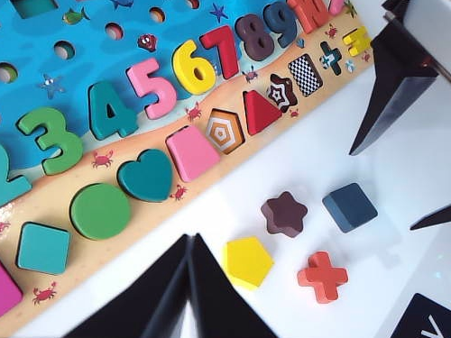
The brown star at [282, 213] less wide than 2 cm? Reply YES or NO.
NO

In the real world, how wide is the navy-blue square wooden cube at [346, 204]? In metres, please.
About 0.035 m.

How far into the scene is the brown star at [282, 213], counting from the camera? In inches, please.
About 12.0 in from the camera.

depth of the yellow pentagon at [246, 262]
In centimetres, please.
The yellow pentagon at [246, 262] sits about 27.4 cm away.

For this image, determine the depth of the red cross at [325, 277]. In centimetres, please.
I'd estimate 30.2 cm.

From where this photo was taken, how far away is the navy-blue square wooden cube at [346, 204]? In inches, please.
Depth: 13.2 in.

